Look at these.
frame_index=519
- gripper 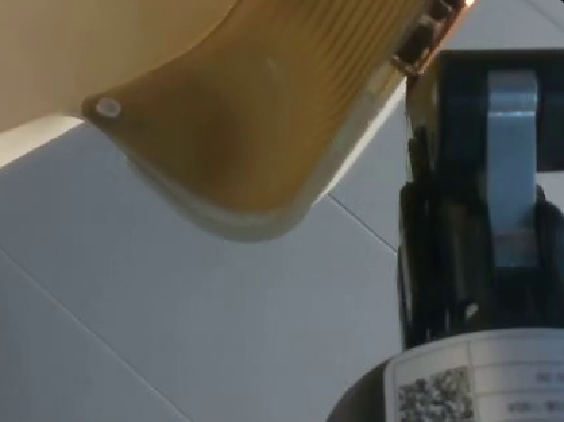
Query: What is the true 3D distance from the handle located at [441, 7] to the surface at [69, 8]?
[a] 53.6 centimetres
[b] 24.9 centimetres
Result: b
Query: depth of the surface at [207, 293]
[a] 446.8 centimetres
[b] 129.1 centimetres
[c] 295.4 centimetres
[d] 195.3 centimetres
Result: b
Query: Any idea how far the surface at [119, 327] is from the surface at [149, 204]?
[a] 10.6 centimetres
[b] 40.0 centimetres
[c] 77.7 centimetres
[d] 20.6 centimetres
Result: d
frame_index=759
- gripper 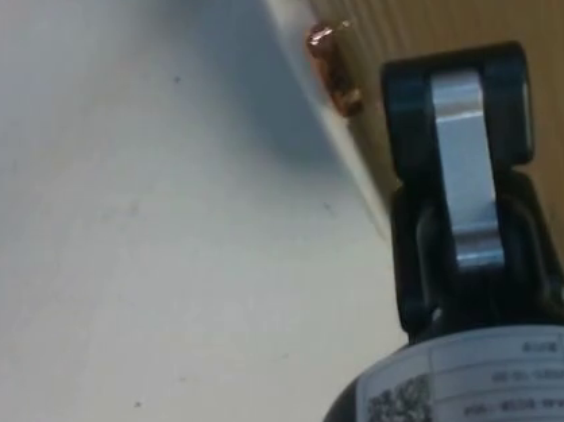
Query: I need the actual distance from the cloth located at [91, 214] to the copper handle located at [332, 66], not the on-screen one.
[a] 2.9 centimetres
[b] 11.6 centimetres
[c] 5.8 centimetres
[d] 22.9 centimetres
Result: d
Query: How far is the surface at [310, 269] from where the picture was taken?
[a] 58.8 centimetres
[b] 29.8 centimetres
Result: a
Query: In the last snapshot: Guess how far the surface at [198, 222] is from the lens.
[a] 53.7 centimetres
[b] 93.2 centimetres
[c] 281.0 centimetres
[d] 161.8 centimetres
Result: a
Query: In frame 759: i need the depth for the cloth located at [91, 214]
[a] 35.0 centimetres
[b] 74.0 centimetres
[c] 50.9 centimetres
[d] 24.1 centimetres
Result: c
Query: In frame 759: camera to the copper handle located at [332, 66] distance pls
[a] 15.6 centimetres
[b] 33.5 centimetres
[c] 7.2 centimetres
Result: b
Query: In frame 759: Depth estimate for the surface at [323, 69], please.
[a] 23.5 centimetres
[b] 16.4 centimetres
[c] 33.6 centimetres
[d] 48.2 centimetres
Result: c
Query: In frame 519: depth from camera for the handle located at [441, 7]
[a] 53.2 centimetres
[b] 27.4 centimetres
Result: b
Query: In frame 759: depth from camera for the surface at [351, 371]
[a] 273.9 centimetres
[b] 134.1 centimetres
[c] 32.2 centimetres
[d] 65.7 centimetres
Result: d
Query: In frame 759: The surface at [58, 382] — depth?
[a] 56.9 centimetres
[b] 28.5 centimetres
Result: a
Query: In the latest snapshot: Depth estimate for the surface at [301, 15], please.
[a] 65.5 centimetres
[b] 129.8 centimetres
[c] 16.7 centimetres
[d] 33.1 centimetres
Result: d
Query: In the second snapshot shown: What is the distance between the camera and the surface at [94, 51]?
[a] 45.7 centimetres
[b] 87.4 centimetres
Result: a
